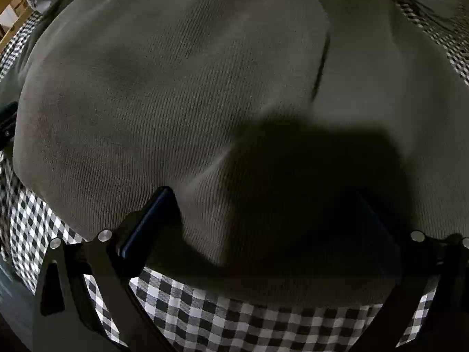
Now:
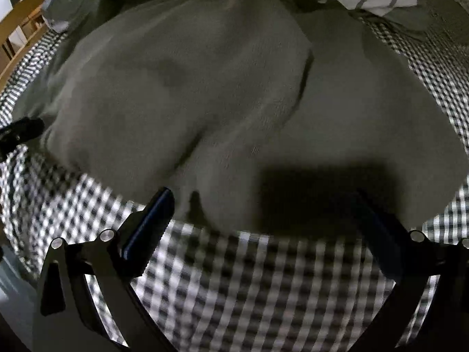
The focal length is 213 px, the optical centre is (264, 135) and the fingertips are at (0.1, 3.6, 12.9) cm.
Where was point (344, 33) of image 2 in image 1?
[367, 8]
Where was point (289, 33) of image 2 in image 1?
[299, 2]
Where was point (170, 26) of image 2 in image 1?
out of view
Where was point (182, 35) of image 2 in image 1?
[150, 7]
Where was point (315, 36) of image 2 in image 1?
[331, 8]
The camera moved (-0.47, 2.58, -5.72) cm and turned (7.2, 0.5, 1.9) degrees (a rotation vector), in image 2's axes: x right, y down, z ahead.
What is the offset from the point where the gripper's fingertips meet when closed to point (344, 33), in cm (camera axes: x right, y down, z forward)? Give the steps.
In image 1: (367, 8)
Lens distortion: too large to triangulate
Depth ≈ 22.2 cm
Right of the camera ≈ 9.6 cm
Down from the camera ≈ -12.1 cm
From the fingertips = (right, down, depth) - fingertips = (9.6, -12.1, 22.2) - (0.1, 3.6, 12.9) = (9.5, -15.7, 9.3) cm
Between the fingers? no
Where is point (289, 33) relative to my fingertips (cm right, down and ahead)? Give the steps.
In image 1: (299, 2)
Lens distortion: too large to triangulate
Depth ≈ 17.4 cm
Right of the camera ≈ 2.3 cm
Down from the camera ≈ -9.0 cm
From the fingertips = (right, down, depth) - fingertips = (2.3, -9.0, 17.4) - (0.1, 3.6, 12.9) = (2.2, -12.6, 4.5) cm
Between the fingers? no
